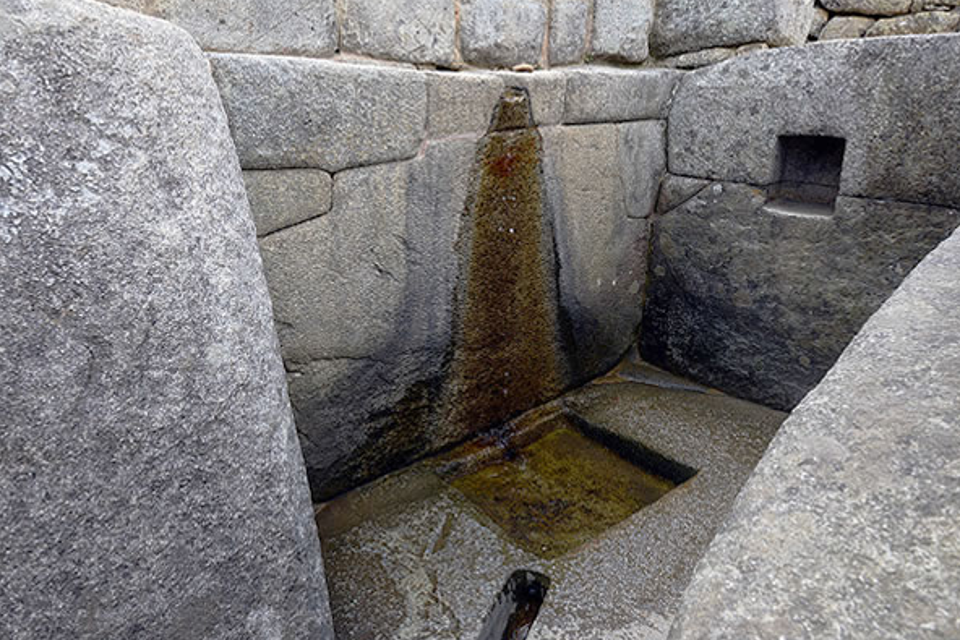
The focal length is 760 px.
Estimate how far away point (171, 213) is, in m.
1.261
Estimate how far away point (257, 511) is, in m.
1.306
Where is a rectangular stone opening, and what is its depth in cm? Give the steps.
Location: (808, 174)
Opposite edges: (788, 211), (827, 136)
Span in pixels = √((827 − 788)² + (211 − 136)²) = 85 px
Real span ≈ 29.0 cm
Distance = focal length × real span ÷ span in pixels = 760 × 29.0 ÷ 85 = 259.3 cm
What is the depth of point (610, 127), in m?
2.617
